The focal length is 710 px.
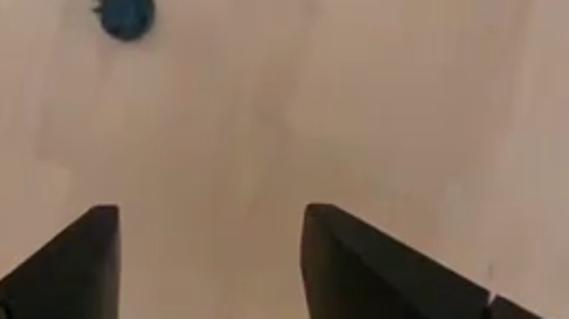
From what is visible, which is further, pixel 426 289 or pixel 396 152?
pixel 396 152

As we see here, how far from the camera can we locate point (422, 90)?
0.191 m

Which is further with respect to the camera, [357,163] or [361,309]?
[357,163]

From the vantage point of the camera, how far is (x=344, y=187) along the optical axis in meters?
0.190

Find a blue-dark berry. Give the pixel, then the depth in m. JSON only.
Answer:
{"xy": [124, 7], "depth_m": 0.167}

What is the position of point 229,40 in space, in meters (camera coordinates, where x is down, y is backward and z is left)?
(-0.031, -0.182, 0.015)

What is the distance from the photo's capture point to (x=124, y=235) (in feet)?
0.593

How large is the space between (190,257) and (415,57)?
0.078 metres

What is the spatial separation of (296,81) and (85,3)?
5.8cm

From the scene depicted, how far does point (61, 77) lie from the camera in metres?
0.175

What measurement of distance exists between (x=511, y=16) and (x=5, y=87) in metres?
0.132

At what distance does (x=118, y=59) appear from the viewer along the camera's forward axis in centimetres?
17.7

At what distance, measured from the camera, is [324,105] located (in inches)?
7.37

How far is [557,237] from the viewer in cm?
20.0

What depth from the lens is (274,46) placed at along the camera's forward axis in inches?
7.24

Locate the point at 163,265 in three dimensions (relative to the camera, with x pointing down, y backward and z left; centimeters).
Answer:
(2.8, -18.3, 3.2)

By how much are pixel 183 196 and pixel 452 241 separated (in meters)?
0.070
